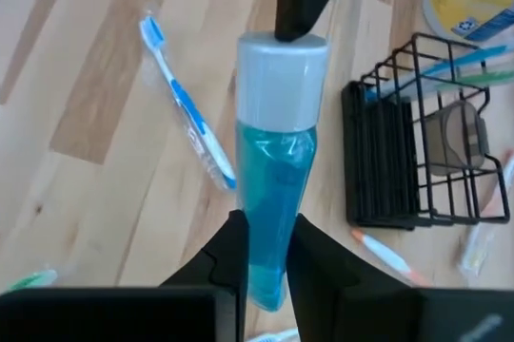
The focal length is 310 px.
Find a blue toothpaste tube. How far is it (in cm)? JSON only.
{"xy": [267, 161], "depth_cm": 7.7}
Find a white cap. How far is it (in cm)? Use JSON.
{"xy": [281, 59], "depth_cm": 6.5}
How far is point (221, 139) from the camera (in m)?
0.30
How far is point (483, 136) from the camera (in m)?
0.25
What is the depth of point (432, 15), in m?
0.39
